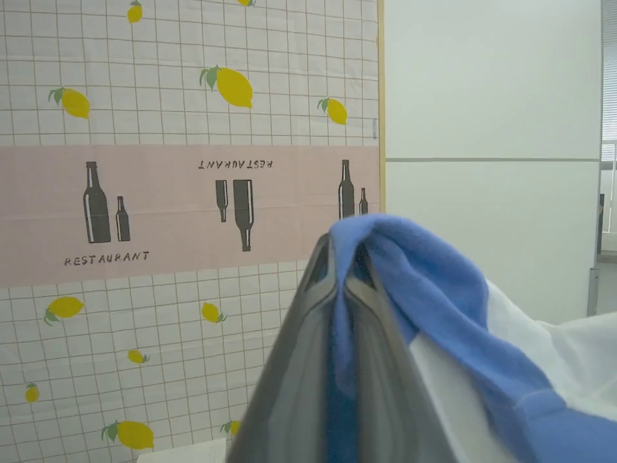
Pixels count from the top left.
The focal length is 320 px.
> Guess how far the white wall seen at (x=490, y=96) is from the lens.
110.6 centimetres
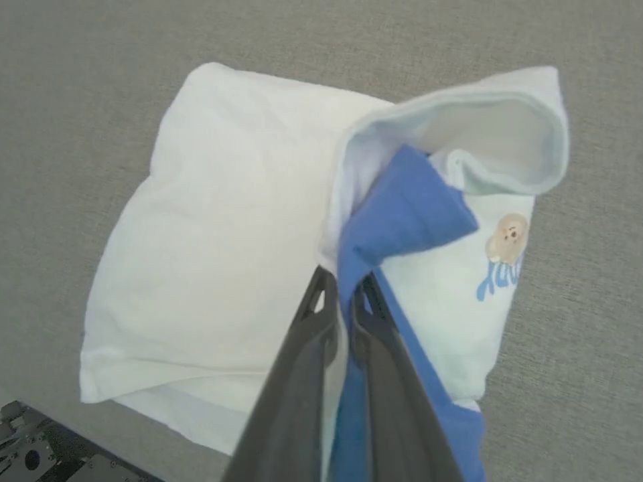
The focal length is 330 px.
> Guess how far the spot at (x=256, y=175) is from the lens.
20.7 centimetres
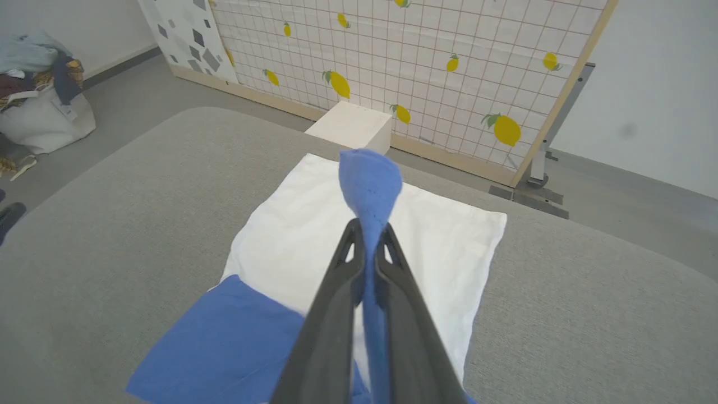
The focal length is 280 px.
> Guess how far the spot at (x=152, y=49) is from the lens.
176.9 centimetres
